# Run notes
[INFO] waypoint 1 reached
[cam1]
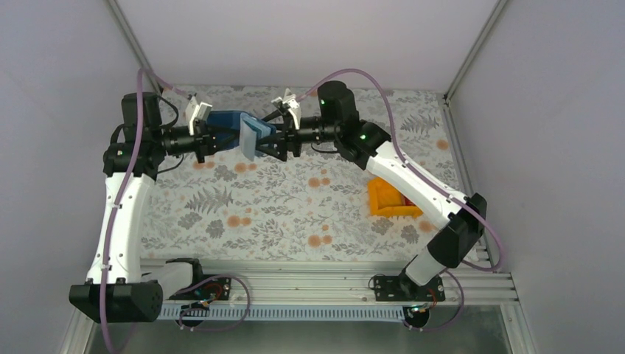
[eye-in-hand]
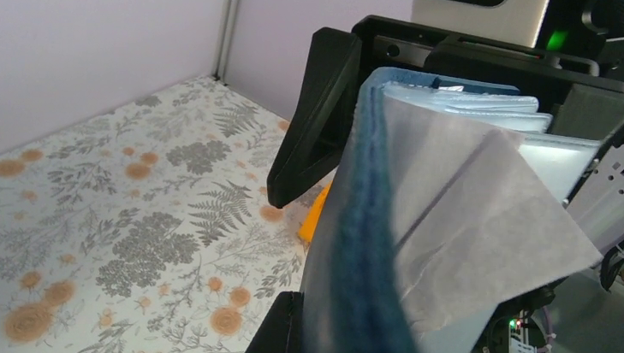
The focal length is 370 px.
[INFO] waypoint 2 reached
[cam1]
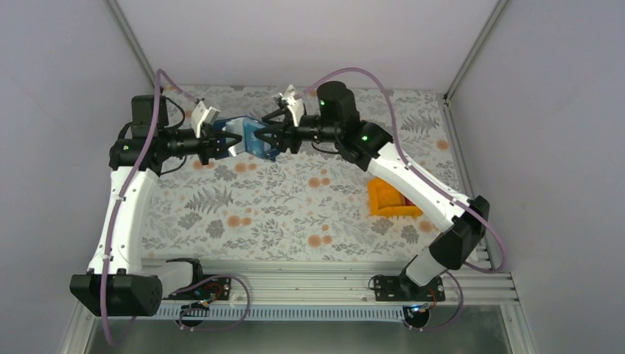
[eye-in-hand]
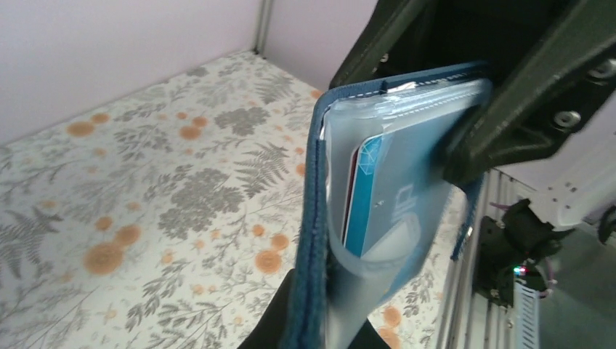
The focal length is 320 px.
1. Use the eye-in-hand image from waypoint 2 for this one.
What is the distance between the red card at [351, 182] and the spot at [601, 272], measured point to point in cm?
85.7
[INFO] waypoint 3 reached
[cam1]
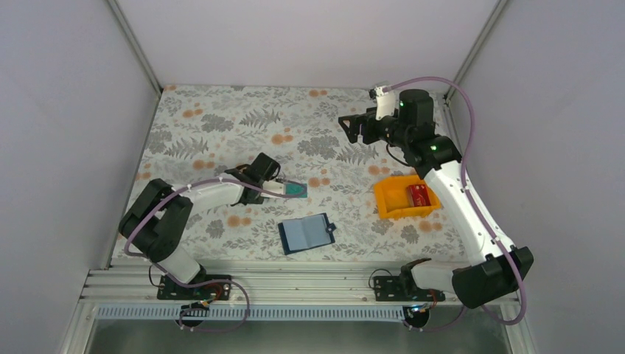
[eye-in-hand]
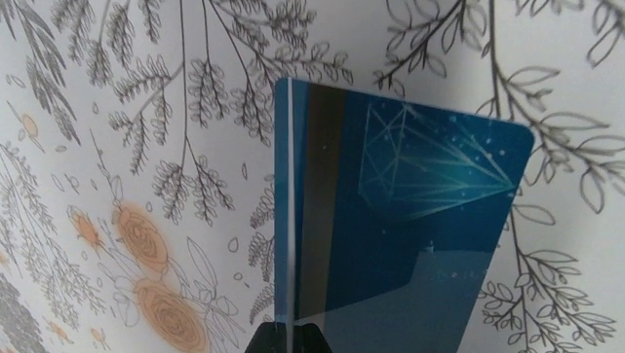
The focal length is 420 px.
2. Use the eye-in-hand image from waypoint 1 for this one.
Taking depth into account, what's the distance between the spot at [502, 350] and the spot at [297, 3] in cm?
77.5
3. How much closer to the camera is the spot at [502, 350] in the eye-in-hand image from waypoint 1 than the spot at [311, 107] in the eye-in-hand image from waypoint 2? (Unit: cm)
22.1
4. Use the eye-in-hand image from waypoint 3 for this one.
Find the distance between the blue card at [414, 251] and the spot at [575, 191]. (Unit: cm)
3.5
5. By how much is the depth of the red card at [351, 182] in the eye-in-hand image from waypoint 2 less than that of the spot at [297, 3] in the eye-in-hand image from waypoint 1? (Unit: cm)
74.5
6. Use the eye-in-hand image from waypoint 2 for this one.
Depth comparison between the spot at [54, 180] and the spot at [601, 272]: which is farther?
spot at [601, 272]
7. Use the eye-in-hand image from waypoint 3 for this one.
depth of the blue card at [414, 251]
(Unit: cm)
9.9
